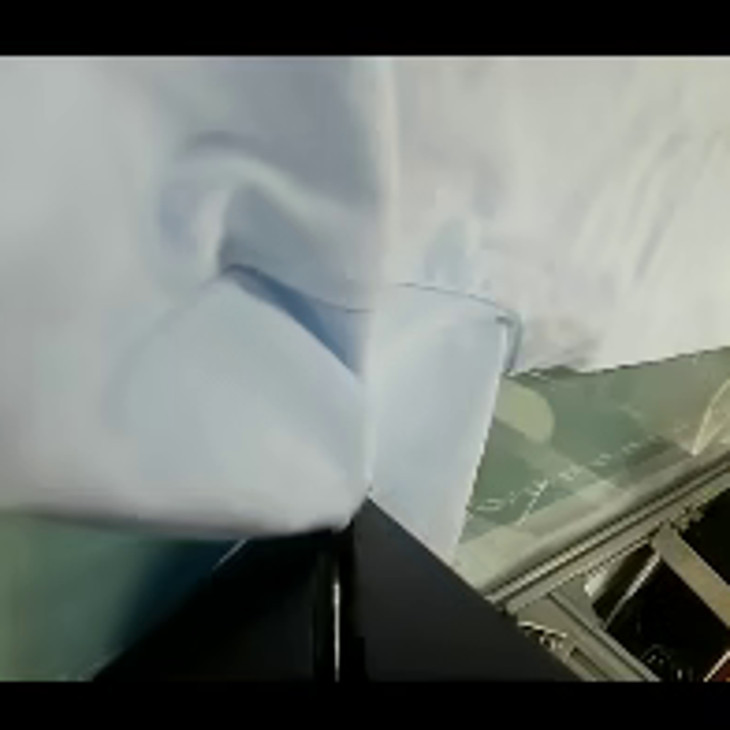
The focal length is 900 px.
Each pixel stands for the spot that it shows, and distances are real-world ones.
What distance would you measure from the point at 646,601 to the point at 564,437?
1.117 ft

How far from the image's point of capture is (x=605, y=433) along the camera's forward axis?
0.41m

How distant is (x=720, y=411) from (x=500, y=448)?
0.28 meters

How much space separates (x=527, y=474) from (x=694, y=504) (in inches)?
12.66

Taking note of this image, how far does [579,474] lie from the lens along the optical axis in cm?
41.4

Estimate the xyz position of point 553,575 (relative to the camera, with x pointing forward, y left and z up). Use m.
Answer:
(0.498, -0.105, -0.117)

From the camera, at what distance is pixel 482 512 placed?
35.3cm

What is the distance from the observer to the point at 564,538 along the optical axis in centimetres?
46.7

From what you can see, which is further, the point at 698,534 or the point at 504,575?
the point at 698,534

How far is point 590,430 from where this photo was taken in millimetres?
386

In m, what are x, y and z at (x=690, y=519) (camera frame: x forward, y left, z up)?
(0.638, -0.232, -0.110)

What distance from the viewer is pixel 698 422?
524 millimetres

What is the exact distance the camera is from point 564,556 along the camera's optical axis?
488mm

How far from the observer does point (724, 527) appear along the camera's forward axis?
63.8 cm

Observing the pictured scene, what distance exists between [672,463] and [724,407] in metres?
0.05

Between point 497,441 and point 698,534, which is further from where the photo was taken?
point 698,534

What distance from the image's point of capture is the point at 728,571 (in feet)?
2.04

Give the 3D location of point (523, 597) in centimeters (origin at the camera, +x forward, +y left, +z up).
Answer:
(47.9, -8.5, -12.5)

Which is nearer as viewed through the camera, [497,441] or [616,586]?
[497,441]
